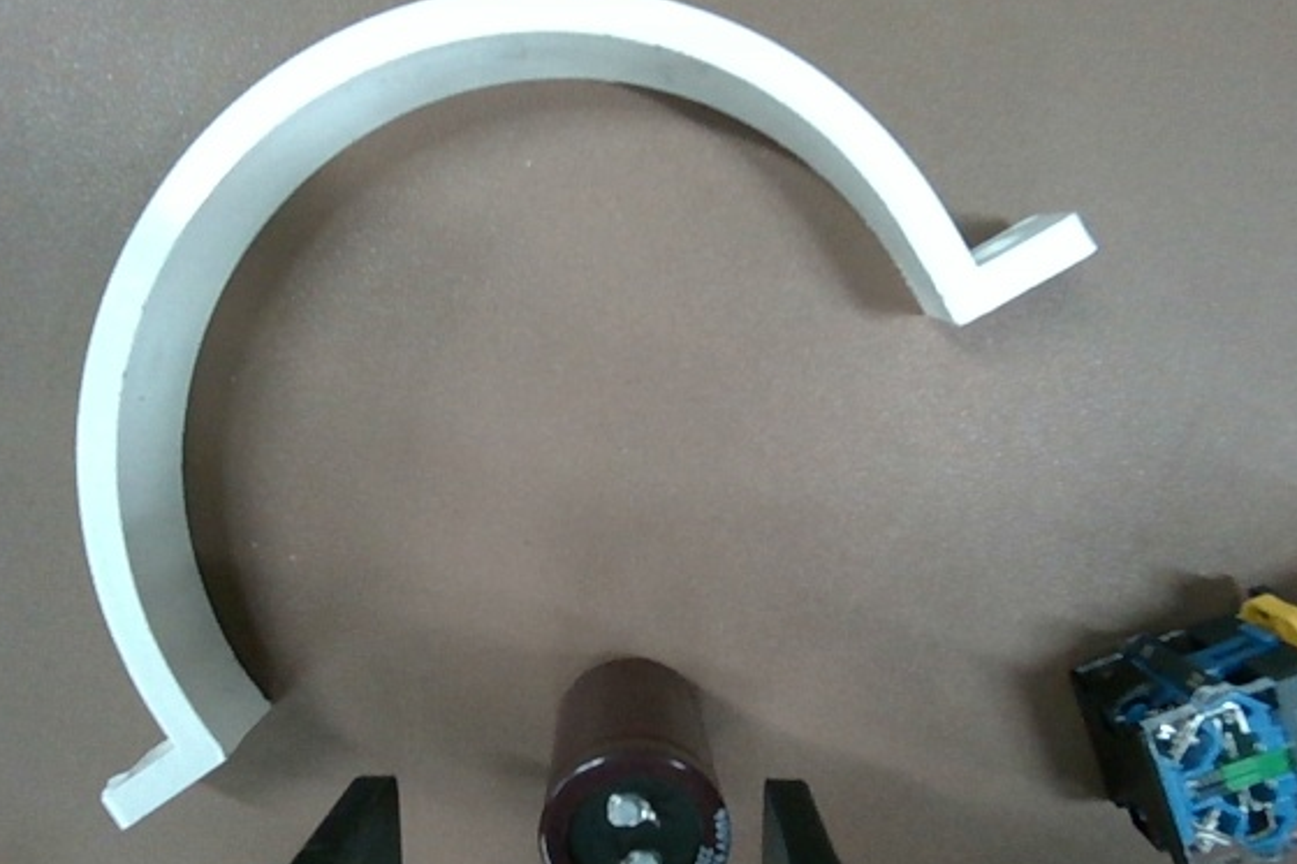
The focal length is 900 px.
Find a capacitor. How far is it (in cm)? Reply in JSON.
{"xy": [633, 832], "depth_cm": 13.6}
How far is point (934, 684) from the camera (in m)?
0.182
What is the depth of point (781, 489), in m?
0.175
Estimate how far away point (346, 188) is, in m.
0.163
